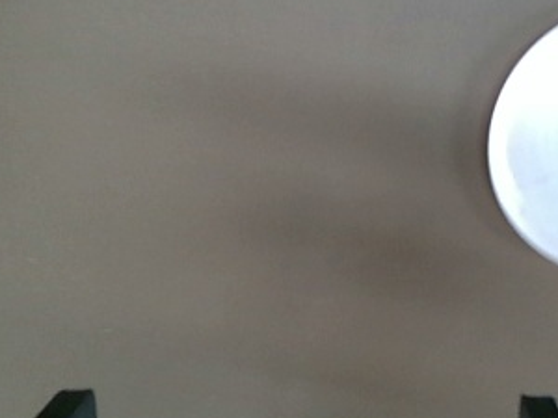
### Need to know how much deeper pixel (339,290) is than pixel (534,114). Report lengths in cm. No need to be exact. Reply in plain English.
Close to 7cm.

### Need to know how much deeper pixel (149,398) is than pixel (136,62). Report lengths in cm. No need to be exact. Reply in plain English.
Close to 8cm.

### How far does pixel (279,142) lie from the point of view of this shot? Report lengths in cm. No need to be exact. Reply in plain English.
About 51cm.

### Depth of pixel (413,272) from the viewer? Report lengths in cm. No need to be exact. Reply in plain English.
Close to 52cm.

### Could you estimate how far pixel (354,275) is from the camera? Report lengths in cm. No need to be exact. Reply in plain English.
It's roughly 53cm from the lens.

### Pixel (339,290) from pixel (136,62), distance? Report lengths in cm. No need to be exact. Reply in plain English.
Somewhere around 22cm.

